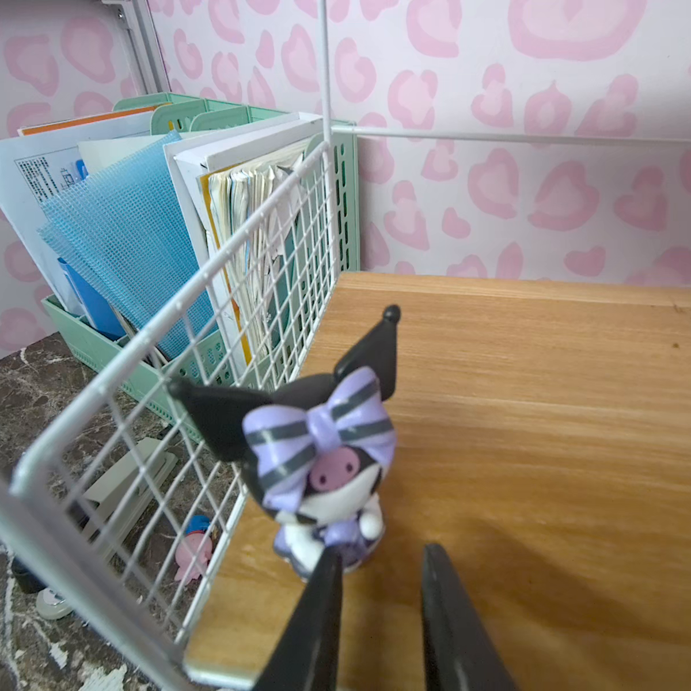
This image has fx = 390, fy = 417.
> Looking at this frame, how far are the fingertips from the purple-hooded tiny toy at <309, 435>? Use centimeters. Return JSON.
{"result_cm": 3.8}
